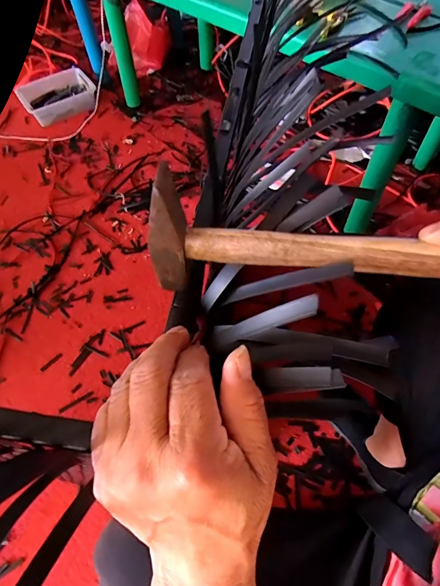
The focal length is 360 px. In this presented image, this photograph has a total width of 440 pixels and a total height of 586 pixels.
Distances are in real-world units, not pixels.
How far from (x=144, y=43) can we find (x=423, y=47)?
4.361 feet

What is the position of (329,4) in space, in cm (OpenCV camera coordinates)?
(24.3, -64.0, 79.9)

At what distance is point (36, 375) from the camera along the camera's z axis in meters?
0.865

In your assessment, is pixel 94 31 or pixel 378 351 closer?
pixel 378 351

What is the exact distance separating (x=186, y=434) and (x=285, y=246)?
106 millimetres

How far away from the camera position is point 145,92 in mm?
1626

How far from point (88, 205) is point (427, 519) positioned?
3.809 ft

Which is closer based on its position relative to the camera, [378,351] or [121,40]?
[378,351]

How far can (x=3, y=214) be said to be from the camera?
117.5 cm

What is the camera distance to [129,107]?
1.540m

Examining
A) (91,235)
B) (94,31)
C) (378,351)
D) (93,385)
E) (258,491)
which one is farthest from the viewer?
(94,31)

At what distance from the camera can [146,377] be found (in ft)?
0.540

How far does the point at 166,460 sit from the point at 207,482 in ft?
0.061

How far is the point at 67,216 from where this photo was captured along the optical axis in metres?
1.150

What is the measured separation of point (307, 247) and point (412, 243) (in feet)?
0.181

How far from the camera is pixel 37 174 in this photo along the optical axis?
1272 mm

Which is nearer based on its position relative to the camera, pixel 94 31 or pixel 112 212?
pixel 112 212

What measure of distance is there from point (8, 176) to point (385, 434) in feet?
4.538

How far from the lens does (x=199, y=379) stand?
6.47 inches

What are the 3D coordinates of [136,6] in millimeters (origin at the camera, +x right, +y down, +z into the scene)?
(-343, -1175, 1478)

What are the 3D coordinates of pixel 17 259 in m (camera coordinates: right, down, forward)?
(-0.599, -0.099, 1.066)

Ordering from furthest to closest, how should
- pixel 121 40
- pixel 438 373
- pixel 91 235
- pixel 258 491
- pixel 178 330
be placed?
pixel 121 40 > pixel 91 235 > pixel 438 373 > pixel 178 330 > pixel 258 491

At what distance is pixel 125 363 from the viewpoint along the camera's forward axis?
2.898 ft
